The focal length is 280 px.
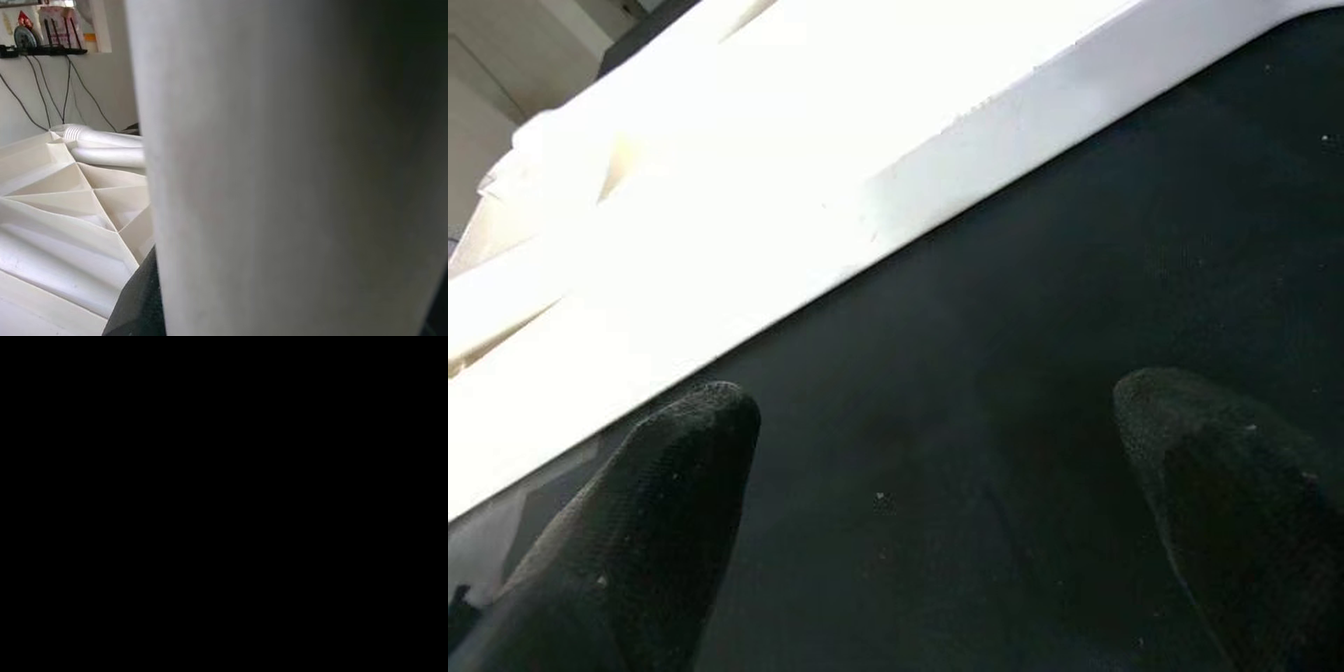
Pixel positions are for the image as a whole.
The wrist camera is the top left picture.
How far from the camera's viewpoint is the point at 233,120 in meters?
0.05

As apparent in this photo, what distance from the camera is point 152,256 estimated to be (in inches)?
2.88

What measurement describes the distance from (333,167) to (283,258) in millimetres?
20

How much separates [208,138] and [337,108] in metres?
0.02

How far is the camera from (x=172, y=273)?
2.42 inches

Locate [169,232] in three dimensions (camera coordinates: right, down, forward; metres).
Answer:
(-0.012, 0.014, 0.060)

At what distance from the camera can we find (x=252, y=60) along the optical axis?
0.05 metres

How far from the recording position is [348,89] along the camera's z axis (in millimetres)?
44

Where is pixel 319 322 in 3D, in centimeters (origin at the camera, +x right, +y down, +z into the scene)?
(2.0, 3.2, 5.8)

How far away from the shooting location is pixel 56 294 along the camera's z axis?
188 mm

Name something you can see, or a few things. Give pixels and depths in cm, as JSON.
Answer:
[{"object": "leg", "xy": [294, 168], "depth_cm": 4.8}]

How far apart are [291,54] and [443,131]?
29 millimetres

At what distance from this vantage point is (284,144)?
0.157 feet

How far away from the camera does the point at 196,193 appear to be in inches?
2.16

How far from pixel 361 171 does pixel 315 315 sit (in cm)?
3.2
